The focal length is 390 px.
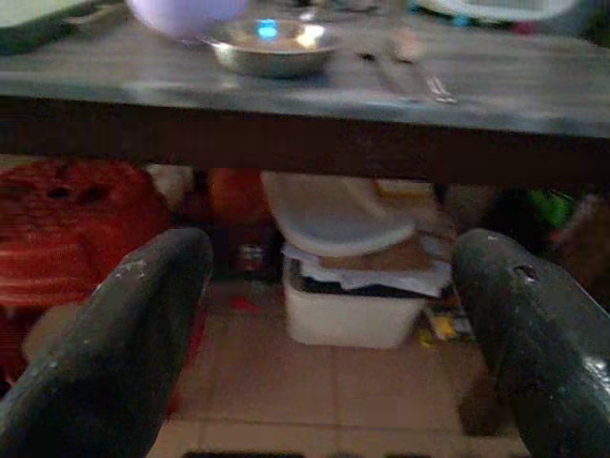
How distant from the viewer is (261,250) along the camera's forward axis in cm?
100.3

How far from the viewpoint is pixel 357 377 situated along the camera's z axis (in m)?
0.878

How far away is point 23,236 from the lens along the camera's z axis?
521 millimetres

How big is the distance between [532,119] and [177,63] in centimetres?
34.0

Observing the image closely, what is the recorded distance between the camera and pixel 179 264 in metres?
0.081

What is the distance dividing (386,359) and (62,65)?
83.1 cm

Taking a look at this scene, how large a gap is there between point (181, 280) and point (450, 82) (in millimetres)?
383

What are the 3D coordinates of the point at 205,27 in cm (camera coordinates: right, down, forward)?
(-10.6, -20.9, 40.0)

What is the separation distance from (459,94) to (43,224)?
1.780 ft

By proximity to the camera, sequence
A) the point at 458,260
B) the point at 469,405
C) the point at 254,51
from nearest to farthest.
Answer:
the point at 458,260 → the point at 254,51 → the point at 469,405

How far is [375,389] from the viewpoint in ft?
2.830

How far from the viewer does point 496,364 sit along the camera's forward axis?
7.8 cm

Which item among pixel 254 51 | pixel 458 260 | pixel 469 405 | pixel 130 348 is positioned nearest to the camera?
pixel 130 348

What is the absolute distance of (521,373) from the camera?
70mm

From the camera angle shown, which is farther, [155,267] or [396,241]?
[396,241]

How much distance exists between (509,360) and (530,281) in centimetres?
1.5

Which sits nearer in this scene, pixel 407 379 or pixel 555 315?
pixel 555 315

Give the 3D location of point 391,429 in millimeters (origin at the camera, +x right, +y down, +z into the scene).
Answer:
(174, 420, 811)

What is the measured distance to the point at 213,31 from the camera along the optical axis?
1.309 ft

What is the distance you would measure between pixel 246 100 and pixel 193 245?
28.6 cm

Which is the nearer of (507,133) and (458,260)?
(458,260)

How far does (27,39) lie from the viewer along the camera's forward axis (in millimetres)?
374

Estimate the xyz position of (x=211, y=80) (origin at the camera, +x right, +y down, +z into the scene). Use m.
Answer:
(-0.089, -0.136, 0.355)
